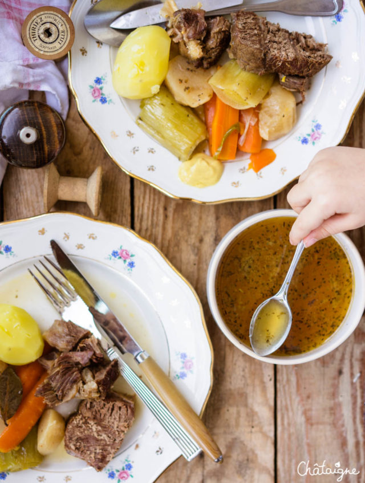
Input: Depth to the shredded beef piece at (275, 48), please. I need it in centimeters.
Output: about 49.3 cm
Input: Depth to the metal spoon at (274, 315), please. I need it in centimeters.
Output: about 51.2 cm
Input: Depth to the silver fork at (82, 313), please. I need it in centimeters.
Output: about 52.5 cm
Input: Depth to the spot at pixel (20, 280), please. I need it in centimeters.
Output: about 52.5 cm
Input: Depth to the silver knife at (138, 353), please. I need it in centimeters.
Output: about 52.2 cm
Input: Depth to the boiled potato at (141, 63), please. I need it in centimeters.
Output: about 49.3 cm
